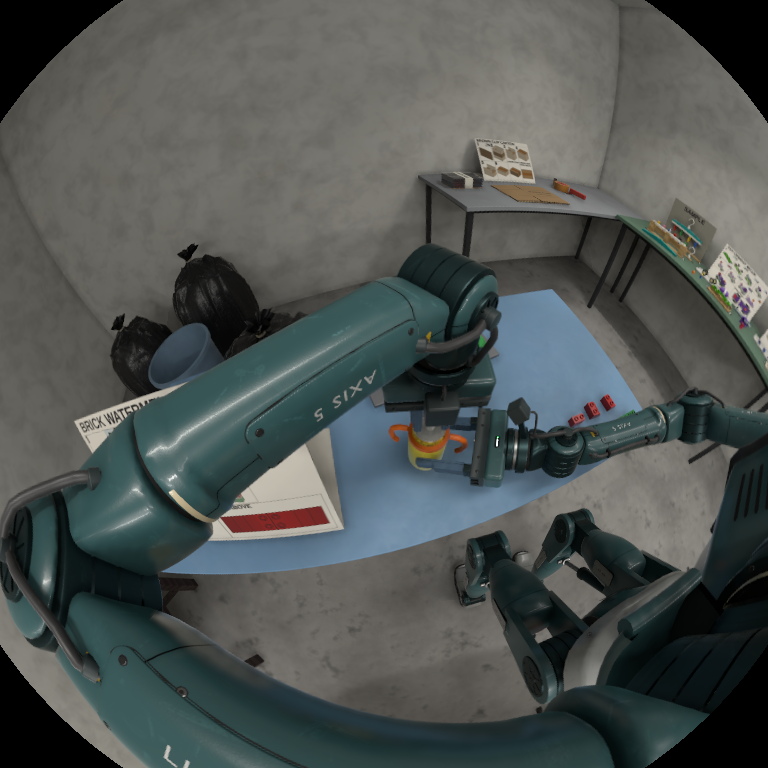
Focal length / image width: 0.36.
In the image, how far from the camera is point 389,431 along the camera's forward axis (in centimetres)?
42.2

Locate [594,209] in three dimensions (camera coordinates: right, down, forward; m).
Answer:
(1.304, -1.081, 1.144)

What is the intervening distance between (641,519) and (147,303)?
11.272 ft

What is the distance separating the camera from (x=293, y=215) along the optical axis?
1.444 meters

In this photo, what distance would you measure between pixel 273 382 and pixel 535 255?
8.961 feet

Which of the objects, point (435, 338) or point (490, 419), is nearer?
point (435, 338)

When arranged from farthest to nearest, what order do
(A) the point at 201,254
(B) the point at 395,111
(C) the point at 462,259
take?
1. (A) the point at 201,254
2. (B) the point at 395,111
3. (C) the point at 462,259

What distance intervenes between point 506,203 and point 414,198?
27.16 inches

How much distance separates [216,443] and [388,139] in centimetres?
179.5

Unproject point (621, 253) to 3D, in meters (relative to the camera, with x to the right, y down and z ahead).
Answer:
(2.053, -1.128, 1.611)

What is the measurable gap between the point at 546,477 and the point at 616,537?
322 mm

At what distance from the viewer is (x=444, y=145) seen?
1.250 meters

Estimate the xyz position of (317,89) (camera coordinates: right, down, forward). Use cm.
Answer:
(-34.4, -152.6, 83.9)

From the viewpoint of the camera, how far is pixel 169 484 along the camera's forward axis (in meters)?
0.080

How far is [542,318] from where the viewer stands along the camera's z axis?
0.647 m

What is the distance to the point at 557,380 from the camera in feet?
1.770

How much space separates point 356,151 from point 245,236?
0.855 metres

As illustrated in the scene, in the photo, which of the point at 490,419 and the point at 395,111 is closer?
the point at 490,419

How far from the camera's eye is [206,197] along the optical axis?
3.765 ft

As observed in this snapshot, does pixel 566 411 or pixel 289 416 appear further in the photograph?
pixel 566 411

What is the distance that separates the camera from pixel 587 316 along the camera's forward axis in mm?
1680

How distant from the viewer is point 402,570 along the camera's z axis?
0.970 metres

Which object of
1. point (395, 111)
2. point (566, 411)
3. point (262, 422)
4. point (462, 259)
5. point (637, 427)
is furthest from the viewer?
point (395, 111)
